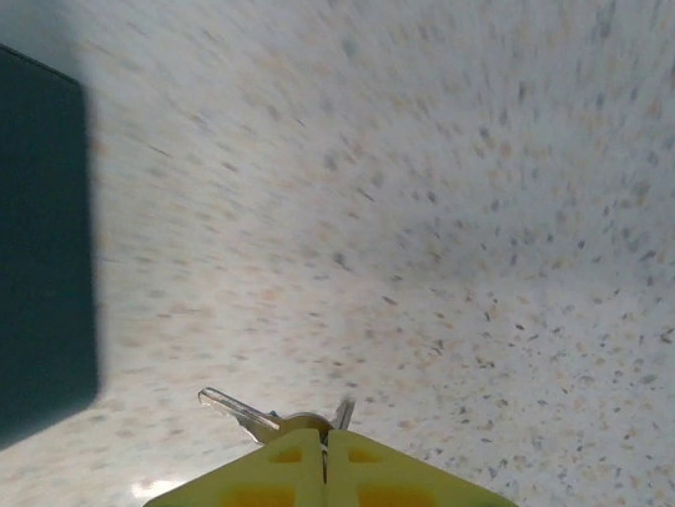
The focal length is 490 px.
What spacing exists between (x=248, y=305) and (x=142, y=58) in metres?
0.095

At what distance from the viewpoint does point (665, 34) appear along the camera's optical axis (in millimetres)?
144

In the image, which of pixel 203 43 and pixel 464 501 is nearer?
pixel 464 501

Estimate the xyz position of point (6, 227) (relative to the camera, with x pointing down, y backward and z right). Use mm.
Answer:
(-7, -136, -95)

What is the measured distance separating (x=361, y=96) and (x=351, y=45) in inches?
0.66

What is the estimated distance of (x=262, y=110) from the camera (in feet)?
0.540

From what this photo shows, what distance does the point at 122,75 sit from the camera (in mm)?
174

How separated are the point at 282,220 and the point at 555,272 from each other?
8.7cm

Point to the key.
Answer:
[245,410]

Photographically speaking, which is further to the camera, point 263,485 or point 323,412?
point 323,412

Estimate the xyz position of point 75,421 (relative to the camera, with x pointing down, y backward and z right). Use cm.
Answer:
(6.4, -18.0, -10.1)

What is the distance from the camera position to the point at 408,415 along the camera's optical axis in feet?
0.518

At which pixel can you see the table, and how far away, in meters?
(517, 220), 0.151 meters

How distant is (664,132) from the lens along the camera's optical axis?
144 millimetres

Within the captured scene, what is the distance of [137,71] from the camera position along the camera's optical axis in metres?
0.172

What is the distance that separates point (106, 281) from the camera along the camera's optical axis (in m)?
0.176

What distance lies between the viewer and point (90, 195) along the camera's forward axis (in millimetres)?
175

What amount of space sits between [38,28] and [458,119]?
6.17 inches

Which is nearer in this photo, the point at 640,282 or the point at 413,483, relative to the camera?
the point at 413,483
